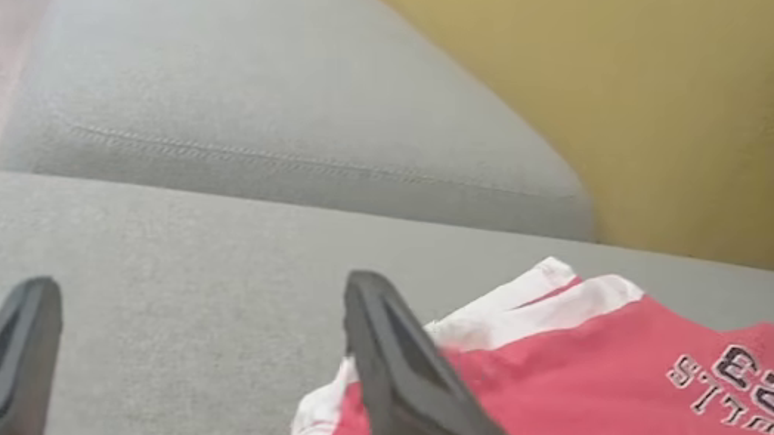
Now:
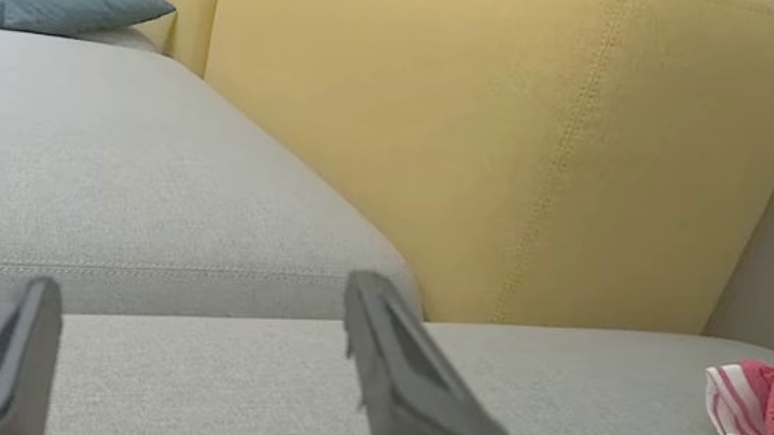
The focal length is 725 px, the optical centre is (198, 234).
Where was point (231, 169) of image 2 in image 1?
[394, 70]
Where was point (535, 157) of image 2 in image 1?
[758, 77]
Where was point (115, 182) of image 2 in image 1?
[276, 72]
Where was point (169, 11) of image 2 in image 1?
out of view
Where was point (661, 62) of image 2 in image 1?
out of view
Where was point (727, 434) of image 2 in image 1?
out of view
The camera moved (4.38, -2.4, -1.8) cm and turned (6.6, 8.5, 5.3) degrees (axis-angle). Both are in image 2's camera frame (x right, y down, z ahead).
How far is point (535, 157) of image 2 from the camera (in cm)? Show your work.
Same point in image 1: (758, 77)
Lens distortion: too large to triangulate
Estimated depth ≈ 67.9 cm
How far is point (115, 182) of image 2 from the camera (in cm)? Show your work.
Same point in image 1: (276, 72)
Lens distortion: small
Without the rotation = (276, 72) rotated by (-6.6, -8.5, -5.3) degrees = (157, 157)
Shift in x = 157 - 115 = 42 px
Pixels from centre = 157 - 198 = -41 px
Depth = (focal length × move right - pixels from centre × move ahead) / shift = (725 × 4.38 - (-41) × (-1.8)) / 42 = (3175.5 - 73.8) / 42 = 3101.7 / 42 = 73.8 cm
